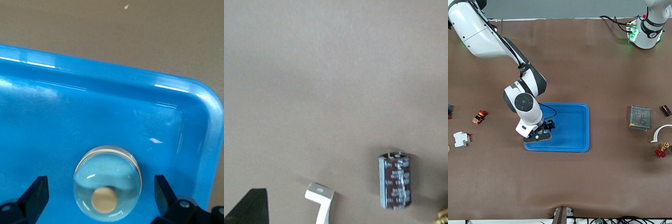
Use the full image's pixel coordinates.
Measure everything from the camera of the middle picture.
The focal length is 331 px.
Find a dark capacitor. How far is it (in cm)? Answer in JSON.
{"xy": [396, 179], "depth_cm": 30.0}
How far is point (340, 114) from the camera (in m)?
0.333
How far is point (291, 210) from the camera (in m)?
0.344
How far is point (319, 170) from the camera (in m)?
0.338
